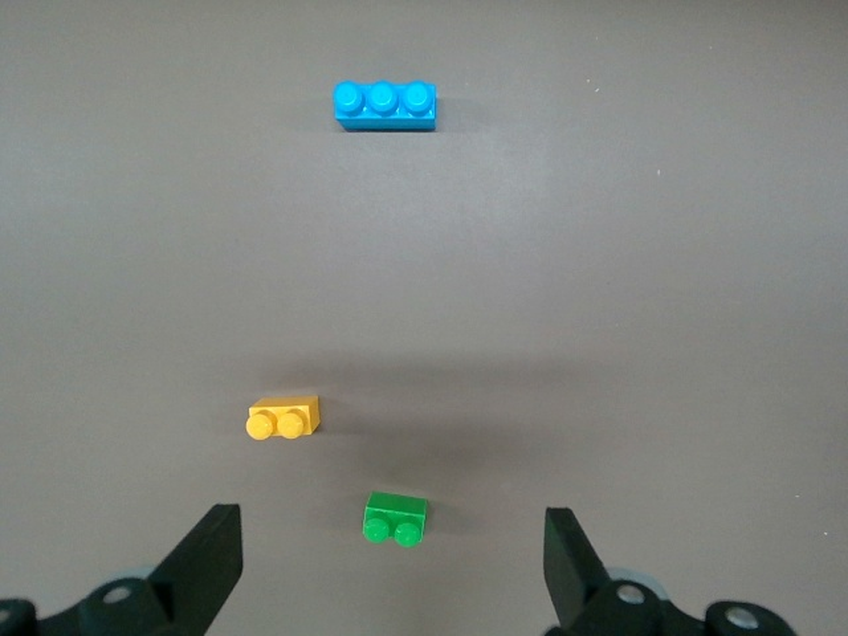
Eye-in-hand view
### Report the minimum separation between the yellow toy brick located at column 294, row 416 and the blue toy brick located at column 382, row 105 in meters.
0.269

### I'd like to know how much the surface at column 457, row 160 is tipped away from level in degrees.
0

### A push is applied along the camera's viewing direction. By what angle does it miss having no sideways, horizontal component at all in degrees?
7

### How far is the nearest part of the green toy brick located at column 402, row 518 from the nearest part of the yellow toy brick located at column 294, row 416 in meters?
0.095

